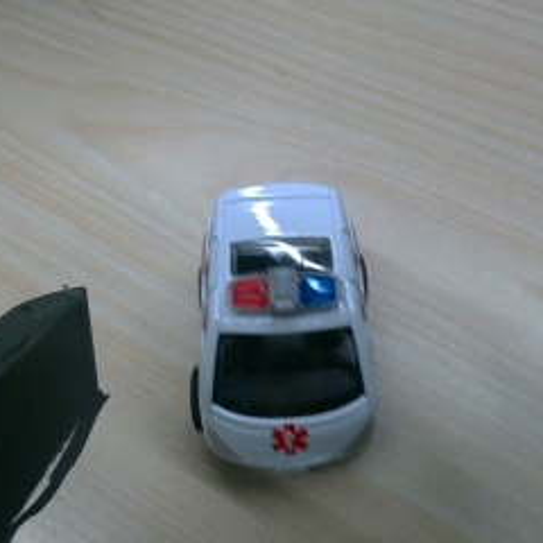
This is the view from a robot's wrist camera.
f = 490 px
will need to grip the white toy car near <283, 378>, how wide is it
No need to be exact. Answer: Roughly 3 cm.
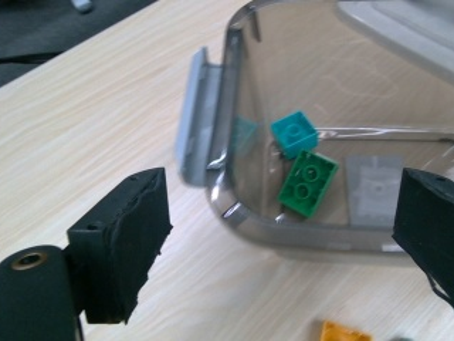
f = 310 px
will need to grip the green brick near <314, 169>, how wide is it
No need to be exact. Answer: Roughly 3 cm.
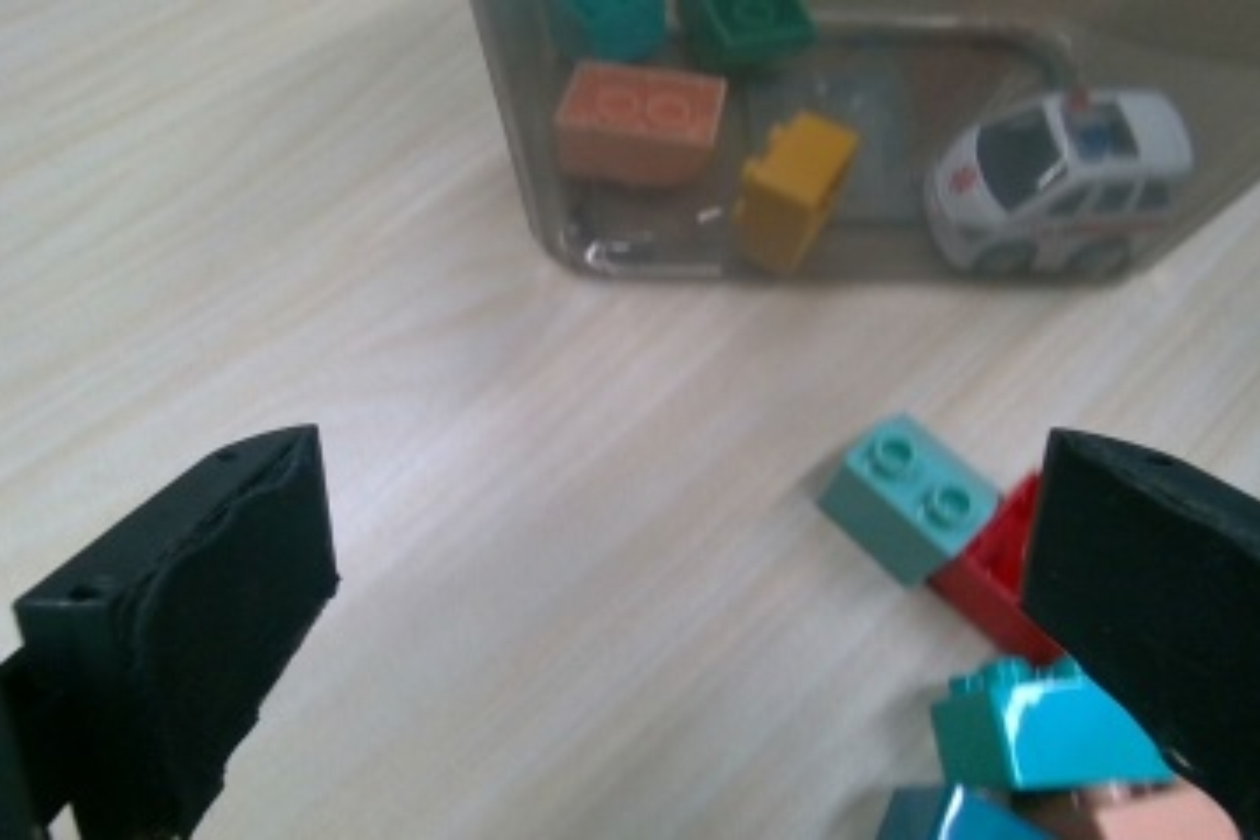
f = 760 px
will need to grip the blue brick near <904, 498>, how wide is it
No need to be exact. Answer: Roughly 3 cm.
